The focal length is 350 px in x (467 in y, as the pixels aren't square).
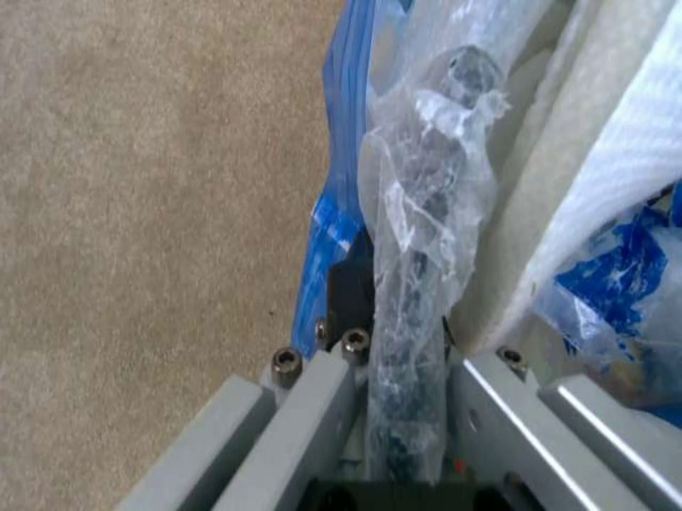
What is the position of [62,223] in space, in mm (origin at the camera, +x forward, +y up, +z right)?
(369, 27, -298)

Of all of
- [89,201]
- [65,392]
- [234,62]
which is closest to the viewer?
[65,392]

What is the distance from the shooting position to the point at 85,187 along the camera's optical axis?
37.9 cm

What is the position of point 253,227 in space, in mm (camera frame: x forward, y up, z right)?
(386, 26, -96)

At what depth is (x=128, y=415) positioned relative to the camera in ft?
1.099

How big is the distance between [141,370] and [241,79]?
10.74 inches

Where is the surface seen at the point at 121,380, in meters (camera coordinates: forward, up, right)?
(0.341, -0.091, -0.216)

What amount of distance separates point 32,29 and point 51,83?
65 mm

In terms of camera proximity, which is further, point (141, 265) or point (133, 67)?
point (133, 67)

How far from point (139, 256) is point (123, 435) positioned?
0.135 m

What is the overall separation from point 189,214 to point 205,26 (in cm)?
19.2

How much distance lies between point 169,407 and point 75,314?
123 mm

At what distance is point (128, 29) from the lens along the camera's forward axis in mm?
426

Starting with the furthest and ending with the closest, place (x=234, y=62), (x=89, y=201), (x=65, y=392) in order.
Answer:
1. (x=234, y=62)
2. (x=89, y=201)
3. (x=65, y=392)

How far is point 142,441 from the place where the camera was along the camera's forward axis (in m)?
0.331

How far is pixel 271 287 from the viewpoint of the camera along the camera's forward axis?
1.227ft

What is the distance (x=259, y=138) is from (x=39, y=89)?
0.258m

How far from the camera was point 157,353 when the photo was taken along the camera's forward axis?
0.349 metres

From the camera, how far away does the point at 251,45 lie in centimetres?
43.7

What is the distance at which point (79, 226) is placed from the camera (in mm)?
370

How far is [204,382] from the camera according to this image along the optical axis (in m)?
0.348

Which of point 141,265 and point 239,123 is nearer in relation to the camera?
point 141,265
